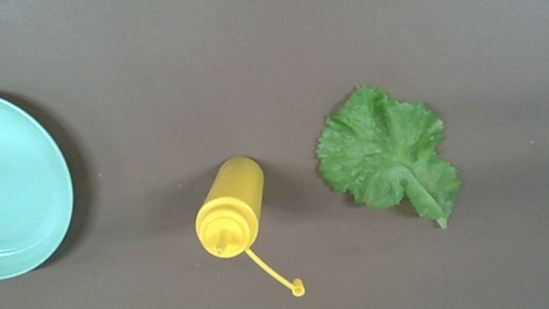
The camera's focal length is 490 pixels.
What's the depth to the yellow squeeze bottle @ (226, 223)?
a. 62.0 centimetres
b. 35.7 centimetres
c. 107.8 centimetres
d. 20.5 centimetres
b
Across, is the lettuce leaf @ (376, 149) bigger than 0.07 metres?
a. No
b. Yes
b
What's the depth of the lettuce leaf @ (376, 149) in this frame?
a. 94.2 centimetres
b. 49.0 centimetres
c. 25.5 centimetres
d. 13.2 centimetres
b
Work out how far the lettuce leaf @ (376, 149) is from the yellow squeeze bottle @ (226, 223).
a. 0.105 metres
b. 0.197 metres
b
